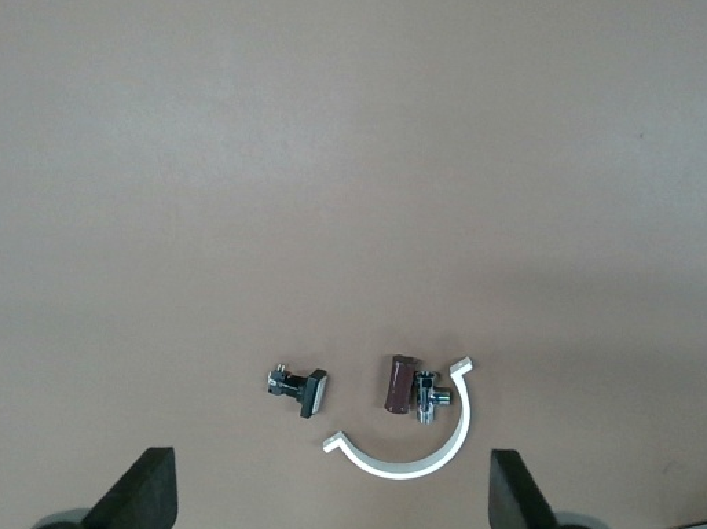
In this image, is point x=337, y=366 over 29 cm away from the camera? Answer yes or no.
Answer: yes
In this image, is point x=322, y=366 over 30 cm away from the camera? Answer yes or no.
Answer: yes
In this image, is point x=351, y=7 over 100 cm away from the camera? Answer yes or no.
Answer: no
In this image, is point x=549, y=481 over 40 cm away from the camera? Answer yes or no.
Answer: yes
